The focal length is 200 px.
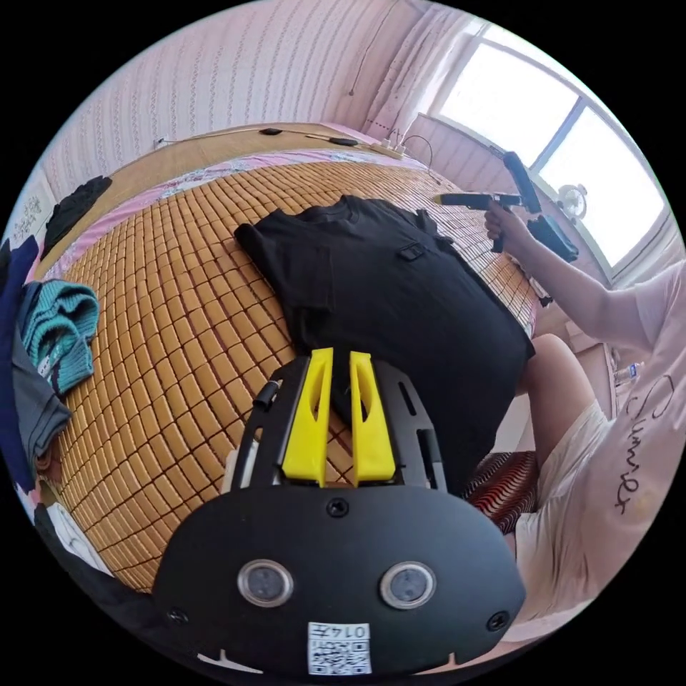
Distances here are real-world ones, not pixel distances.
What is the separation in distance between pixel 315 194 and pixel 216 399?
21.62 inches

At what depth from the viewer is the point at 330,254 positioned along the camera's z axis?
14.17 inches

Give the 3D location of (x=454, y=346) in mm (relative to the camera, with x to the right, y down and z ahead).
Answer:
(211, -4, 350)

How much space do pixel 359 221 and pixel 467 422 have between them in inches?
19.25

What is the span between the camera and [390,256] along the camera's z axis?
1.315 feet

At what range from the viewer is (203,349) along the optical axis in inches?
9.58

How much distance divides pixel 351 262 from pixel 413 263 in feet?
0.493

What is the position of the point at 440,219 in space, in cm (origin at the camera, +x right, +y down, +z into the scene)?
(35.5, -47.9, 59.8)

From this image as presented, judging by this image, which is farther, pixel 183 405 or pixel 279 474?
pixel 183 405

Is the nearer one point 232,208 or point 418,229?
point 232,208

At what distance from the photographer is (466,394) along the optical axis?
319mm

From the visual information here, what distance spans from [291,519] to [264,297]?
310mm

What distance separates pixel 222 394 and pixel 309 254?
0.279 m

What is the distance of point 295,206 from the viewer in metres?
0.414

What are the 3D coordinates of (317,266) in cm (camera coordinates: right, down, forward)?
(-4.8, -14.8, 34.1)

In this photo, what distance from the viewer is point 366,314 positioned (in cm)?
32.7

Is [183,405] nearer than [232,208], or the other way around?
[183,405]

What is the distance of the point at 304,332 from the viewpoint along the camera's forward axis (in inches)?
11.28

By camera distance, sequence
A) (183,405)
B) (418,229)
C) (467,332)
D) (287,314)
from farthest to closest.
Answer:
(418,229) → (467,332) → (287,314) → (183,405)

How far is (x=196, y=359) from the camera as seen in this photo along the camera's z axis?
0.235m

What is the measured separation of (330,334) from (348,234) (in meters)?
0.250

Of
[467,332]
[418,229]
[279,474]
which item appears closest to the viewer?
[279,474]

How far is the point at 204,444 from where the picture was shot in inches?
7.80
